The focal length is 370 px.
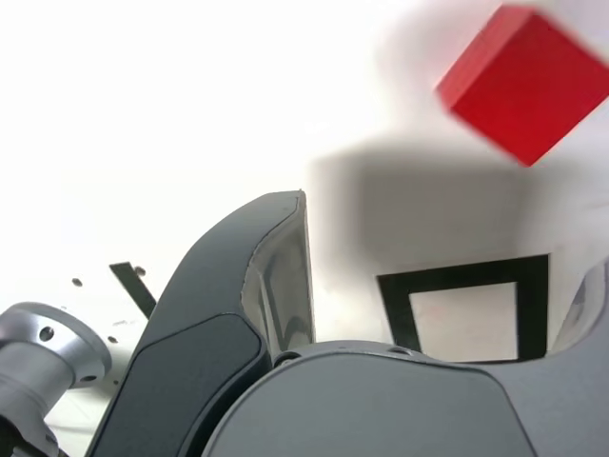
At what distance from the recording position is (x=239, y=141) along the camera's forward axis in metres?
0.203

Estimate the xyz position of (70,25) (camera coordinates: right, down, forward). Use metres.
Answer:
(-0.116, -0.102, 0.185)

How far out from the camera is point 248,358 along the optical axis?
6.5cm

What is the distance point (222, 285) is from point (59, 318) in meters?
0.308

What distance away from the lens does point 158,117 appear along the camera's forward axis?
0.204 meters

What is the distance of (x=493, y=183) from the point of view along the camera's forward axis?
0.189m

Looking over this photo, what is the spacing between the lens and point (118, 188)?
0.236 meters

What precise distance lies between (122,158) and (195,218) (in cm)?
5.6

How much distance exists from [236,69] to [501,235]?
0.166 metres

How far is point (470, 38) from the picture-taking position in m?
0.157

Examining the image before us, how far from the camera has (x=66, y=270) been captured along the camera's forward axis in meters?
0.290

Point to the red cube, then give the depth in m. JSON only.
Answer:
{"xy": [523, 80], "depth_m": 0.125}

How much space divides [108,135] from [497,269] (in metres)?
0.241

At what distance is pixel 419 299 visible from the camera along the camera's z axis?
240mm

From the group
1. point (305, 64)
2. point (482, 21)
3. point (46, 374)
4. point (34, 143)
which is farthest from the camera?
point (46, 374)

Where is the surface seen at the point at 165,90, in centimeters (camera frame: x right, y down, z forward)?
(-7.2, -7.3, 19.5)

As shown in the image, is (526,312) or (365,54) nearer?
(365,54)

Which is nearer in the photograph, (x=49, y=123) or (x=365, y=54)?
(x=365, y=54)
